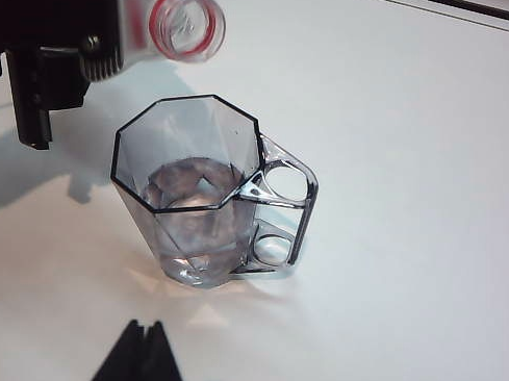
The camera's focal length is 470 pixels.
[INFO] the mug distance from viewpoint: 296 millimeters
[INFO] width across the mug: 89 millimeters
